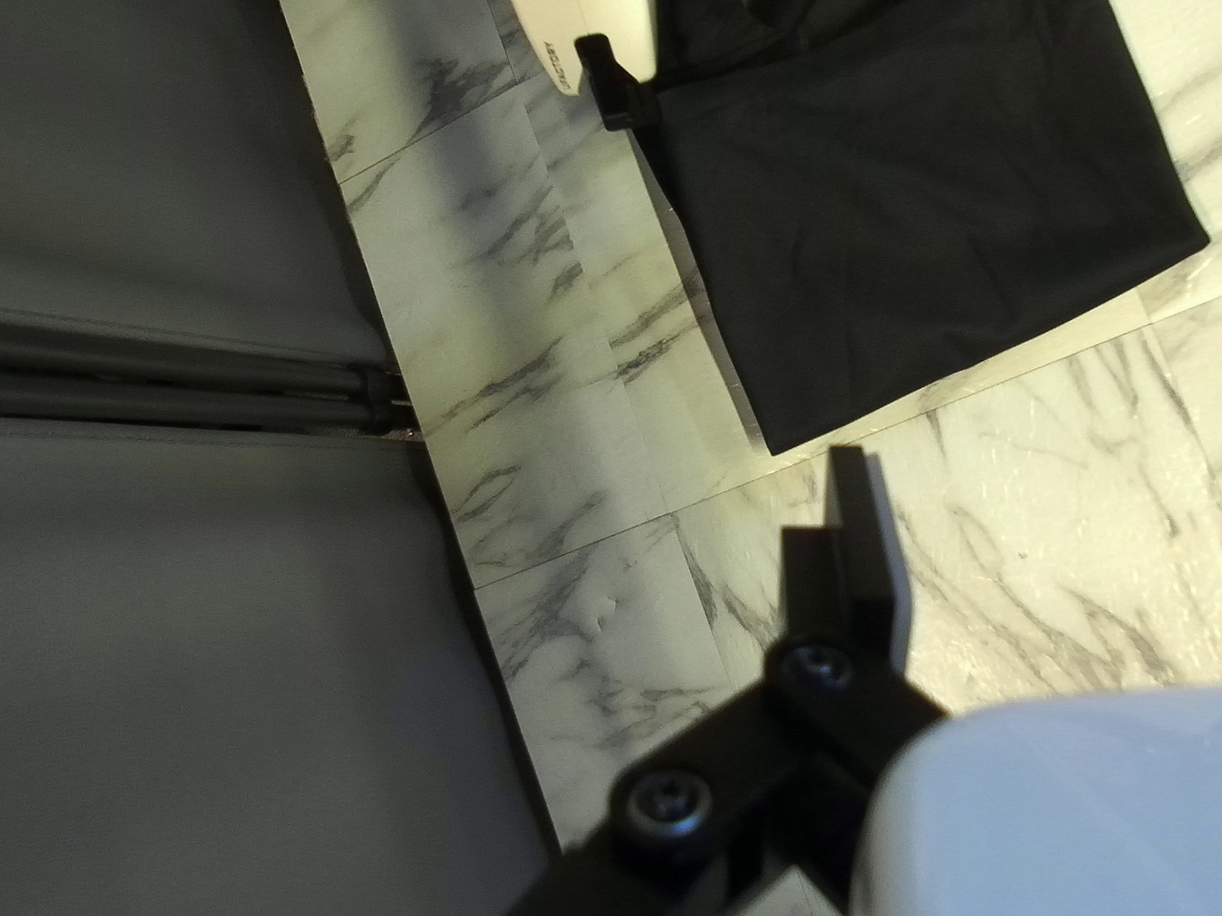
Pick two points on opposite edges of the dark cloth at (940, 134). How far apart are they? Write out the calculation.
Real span ≈ 26.7 cm
Opposite edges: (690, 240), (1129, 56)
Span in the image = √((1129 − 690)² + (240 − 56)²) = 476 px
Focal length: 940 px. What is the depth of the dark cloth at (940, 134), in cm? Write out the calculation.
Depth = focal length × real span ÷ span in the image = 940 × 26.7 ÷ 476 = 52.7 cm
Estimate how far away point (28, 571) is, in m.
0.405
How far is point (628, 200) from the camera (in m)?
0.612
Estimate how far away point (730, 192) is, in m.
0.579
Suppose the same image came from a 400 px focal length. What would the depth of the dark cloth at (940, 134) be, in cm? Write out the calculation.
Depth = focal length × real span ÷ span in the image = 400 × 26.7 ÷ 476 = 22.4 cm
